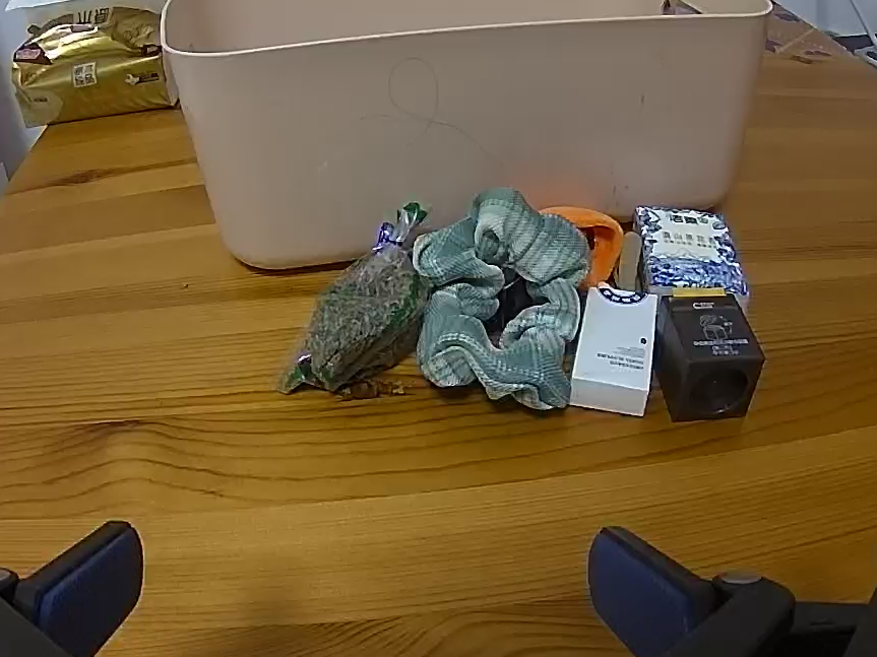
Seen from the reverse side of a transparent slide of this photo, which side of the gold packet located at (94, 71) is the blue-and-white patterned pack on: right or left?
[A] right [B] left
B
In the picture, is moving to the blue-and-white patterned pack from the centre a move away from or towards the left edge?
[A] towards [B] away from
B
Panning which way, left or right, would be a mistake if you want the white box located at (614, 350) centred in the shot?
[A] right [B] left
B
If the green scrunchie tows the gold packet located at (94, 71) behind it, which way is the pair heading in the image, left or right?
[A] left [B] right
B
